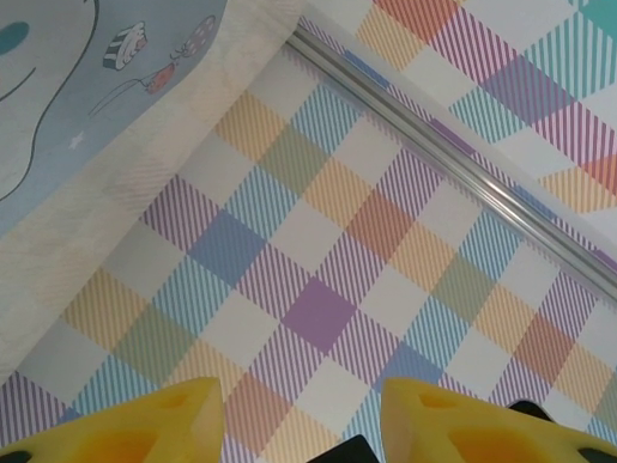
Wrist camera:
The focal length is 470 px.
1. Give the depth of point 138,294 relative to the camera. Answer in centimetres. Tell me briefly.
Maybe 67.8 centimeters.
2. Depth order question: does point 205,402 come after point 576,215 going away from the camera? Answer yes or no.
No
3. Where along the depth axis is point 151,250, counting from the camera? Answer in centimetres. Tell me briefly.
The depth is 69.0 centimeters.
